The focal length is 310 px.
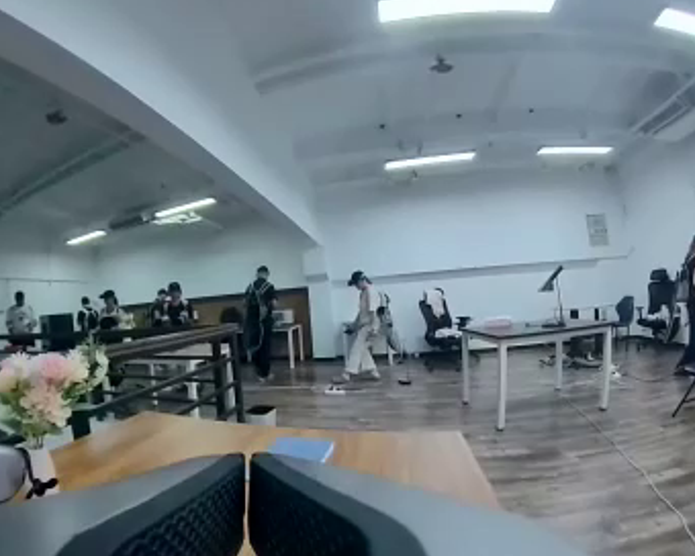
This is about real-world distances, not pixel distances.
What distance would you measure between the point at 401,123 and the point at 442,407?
11.343ft

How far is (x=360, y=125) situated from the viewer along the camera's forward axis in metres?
3.976

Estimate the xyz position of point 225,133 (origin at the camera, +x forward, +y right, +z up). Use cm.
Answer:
(202.4, -82.7, 107.5)

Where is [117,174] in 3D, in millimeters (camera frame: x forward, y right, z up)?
(3418, -3098, 1555)

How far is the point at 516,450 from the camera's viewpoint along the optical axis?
190.1 cm

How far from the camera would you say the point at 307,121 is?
144.38 inches

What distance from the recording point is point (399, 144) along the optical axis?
4293mm

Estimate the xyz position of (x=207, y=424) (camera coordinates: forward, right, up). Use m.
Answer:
(0.777, -0.393, -0.435)

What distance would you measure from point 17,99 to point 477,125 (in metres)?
5.417

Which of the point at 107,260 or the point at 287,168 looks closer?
the point at 287,168

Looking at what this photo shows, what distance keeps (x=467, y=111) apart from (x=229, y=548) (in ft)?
15.601

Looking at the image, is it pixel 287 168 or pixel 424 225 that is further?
pixel 424 225

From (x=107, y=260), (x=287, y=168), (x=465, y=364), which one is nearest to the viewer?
(x=465, y=364)

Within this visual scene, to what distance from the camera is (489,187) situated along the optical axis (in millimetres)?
5004

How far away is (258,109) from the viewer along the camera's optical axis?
2.812 metres

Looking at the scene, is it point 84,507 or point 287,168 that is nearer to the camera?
point 84,507

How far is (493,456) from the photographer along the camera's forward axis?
1.859 meters

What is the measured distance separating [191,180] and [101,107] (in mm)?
3434

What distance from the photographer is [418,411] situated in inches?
108.99

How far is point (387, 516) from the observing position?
0.204ft

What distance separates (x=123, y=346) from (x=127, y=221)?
4.372 meters

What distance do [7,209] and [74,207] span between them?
3.745 feet

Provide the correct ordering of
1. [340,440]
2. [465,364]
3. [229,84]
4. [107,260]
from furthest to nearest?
[107,260] > [465,364] > [229,84] > [340,440]
